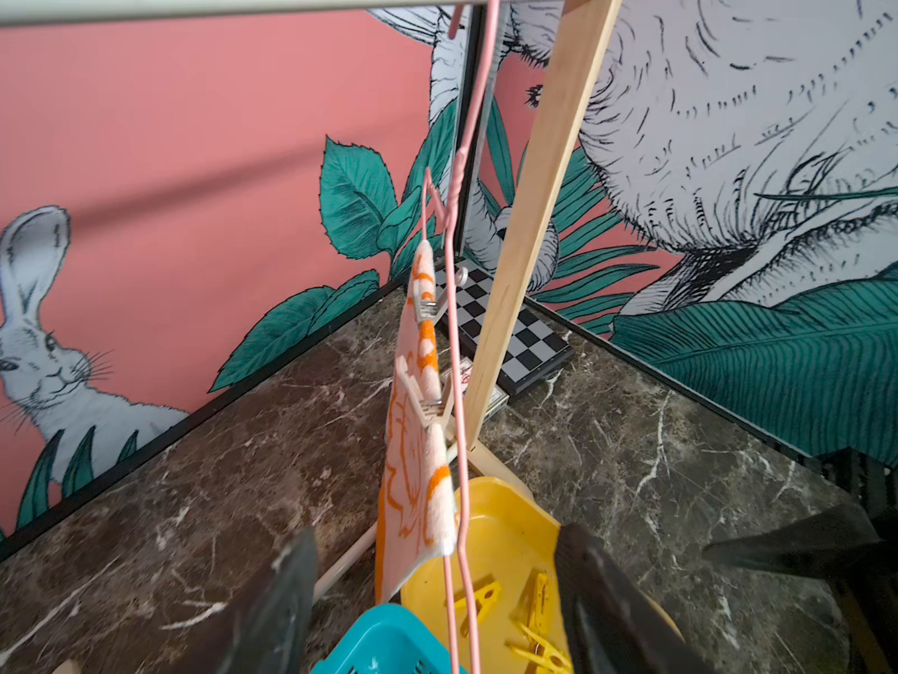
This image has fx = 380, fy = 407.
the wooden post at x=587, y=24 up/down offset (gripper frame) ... 13 cm up.
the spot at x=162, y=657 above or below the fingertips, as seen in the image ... Below.
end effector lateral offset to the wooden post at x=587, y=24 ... 9 cm right.
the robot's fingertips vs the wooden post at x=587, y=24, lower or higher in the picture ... Lower.
